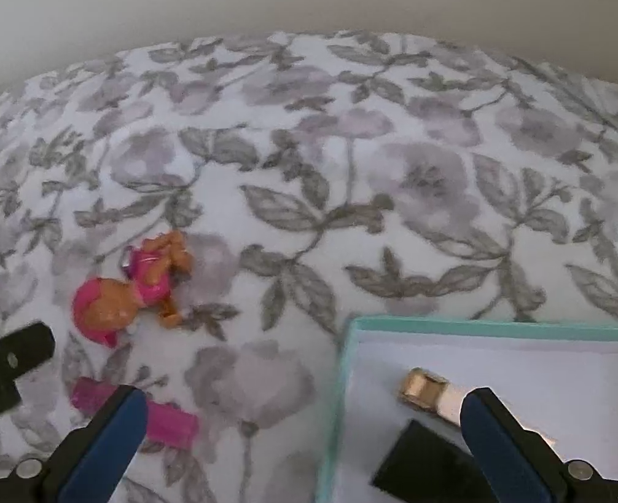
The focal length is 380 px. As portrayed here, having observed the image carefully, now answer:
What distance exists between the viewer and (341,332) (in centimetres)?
19.3

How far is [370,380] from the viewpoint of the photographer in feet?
0.577

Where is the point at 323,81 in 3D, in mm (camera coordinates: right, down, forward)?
(13, -145, 300)

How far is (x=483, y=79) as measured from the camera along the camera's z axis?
28.8 centimetres

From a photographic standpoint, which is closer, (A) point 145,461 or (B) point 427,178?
(A) point 145,461

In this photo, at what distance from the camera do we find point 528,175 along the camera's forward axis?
0.219 meters

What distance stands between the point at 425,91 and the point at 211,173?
18.2cm

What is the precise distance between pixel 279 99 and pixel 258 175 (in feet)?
0.274

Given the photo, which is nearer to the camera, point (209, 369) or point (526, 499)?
point (526, 499)

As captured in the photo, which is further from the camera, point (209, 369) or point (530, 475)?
point (209, 369)

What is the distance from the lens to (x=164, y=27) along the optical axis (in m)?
0.395

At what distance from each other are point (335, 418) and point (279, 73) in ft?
0.936

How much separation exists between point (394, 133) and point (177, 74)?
231mm

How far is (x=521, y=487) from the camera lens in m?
0.065

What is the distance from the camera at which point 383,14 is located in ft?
1.153

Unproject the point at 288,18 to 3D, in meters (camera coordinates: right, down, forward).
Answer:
(-0.022, -0.267, 0.373)

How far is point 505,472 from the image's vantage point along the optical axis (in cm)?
7.3
